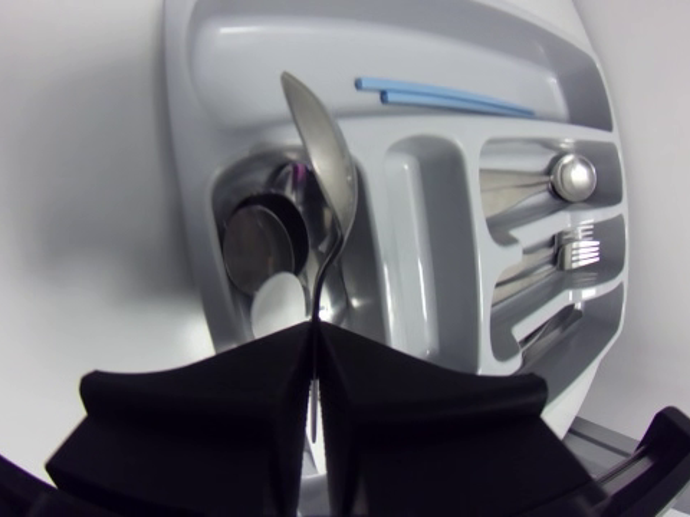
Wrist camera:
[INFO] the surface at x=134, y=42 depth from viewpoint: 11 cm
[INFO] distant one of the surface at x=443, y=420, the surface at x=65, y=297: the surface at x=65, y=297
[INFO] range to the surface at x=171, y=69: 9 cm
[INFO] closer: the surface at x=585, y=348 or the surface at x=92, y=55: the surface at x=92, y=55
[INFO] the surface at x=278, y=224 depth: 12 cm
